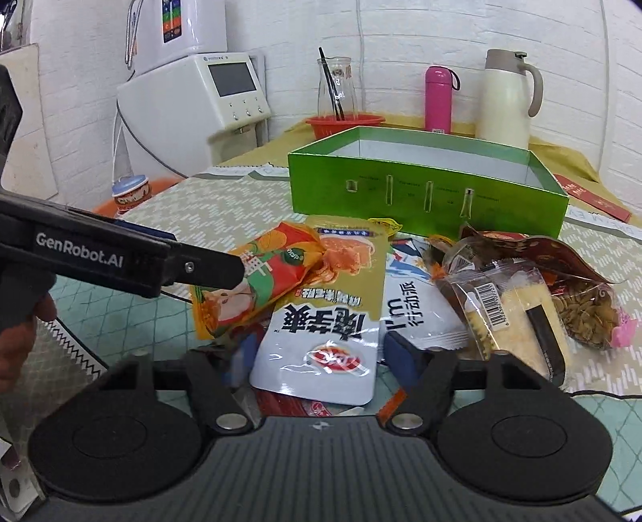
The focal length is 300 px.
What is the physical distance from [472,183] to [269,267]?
178 millimetres

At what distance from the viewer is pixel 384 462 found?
0.044 meters

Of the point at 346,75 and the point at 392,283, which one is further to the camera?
the point at 346,75

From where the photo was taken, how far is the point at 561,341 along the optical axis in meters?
0.121

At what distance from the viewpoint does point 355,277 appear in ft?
0.599

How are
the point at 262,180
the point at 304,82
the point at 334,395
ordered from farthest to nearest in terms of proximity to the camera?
the point at 304,82
the point at 262,180
the point at 334,395

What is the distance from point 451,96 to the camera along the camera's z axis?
1.830ft

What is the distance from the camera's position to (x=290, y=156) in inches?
11.68

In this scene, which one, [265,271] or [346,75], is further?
[346,75]

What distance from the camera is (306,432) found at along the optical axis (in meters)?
0.053

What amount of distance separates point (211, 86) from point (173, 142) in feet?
0.665

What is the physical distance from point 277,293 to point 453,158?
0.362 m

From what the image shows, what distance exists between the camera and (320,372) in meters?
0.141

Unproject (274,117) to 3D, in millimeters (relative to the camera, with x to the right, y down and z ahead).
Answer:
(-141, -430, 818)

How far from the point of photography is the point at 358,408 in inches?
5.32

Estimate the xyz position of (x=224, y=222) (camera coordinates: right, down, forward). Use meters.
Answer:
(-0.111, -0.044, 0.328)

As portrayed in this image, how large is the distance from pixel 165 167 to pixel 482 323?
886mm

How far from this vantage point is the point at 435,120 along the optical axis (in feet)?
1.932

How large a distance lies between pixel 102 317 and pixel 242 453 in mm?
229

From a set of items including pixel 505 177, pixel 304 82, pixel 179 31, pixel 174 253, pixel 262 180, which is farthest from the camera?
pixel 304 82

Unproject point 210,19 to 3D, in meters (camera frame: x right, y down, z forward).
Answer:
(-0.293, -0.639, 0.558)

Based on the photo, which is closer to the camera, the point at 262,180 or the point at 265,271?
the point at 265,271

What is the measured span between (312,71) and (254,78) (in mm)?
170
